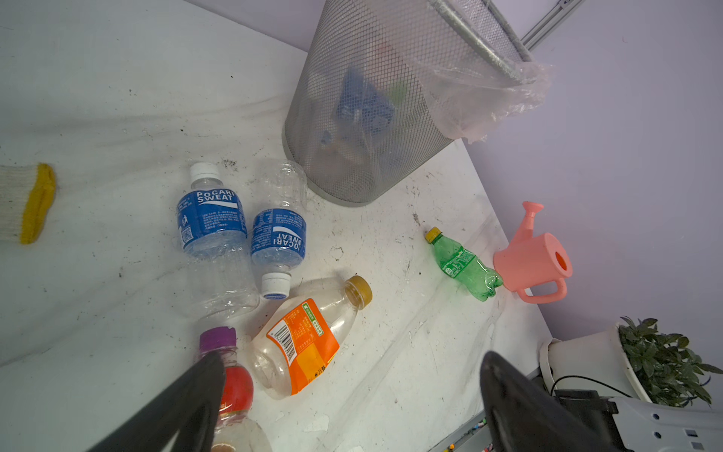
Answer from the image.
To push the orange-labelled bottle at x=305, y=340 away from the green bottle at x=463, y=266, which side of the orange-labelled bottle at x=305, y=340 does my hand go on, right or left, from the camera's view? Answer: right
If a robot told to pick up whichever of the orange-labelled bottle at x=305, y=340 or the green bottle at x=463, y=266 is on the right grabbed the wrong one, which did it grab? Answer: the orange-labelled bottle
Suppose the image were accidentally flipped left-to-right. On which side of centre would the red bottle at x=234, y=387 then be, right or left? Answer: right
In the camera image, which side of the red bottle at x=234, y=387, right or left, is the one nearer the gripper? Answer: right
